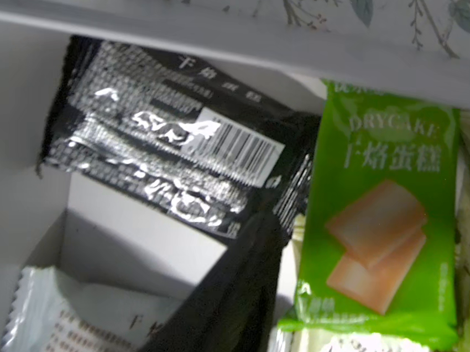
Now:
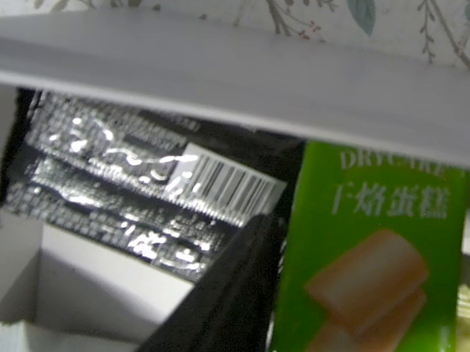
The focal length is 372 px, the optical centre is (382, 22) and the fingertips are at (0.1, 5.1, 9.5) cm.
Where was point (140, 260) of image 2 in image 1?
[158, 209]
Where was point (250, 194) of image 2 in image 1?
[253, 153]
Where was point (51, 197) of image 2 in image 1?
[87, 151]
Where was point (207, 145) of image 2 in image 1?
[218, 110]
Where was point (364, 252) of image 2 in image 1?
[372, 199]
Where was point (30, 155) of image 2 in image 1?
[72, 114]
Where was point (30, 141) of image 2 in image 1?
[72, 103]
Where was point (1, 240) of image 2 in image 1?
[39, 191]
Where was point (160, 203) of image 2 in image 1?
[177, 159]
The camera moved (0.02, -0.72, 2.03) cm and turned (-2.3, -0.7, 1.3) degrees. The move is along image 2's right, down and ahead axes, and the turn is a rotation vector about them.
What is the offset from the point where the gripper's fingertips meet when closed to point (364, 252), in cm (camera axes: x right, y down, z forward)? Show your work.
Match in image 1: (372, 199)
Lens distortion: small
Corrected for the turn = (372, 199) rotated by (2.3, 0.7, -1.3) degrees = (380, 181)
Shift in y = 181 - 252 = -71 px
Pixels from centre = 181 - 22 = 159 px
Depth = (focal length * move down - pixels from centre * move ahead) / shift = (372 * (-0.72) - 159 * 2.03) / (-71) = (-267.84 - 322.77) / (-71) = -590.61 / (-71) = 8.3 cm
Right of the camera ≈ -0.4 cm
Down from the camera ≈ 4.8 cm
Offset = (right, down, depth) - fingertips = (-0.4, 4.8, 8.3) - (0.1, 5.1, 9.5) = (-0.5, -0.3, -1.2) cm
Would the fingertips close on that exact spot? yes
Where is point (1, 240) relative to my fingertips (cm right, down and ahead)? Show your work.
Match in image 1: (39, 191)
Lens distortion: small
Corrected for the turn = (39, 191) rotated by (2.3, 0.7, -1.3) degrees = (57, 179)
Shift in y = 179 - 240 = -61 px
Pixels from centre = 179 - 22 = 157 px
Depth = (focal length * move down - pixels from centre * move ahead) / shift = (372 * (-0.72) - 157 * 2.03) / (-61) = (-267.84 - 318.71) / (-61) = -586.55 / (-61) = 9.6 cm
Right of the camera ≈ -9.9 cm
Down from the camera ≈ 5.3 cm
Offset = (right, down, depth) - fingertips = (-9.9, 5.3, 9.6) - (0.1, 5.1, 9.5) = (-10.0, 0.2, 0.1) cm
Would the fingertips close on that exact spot? no
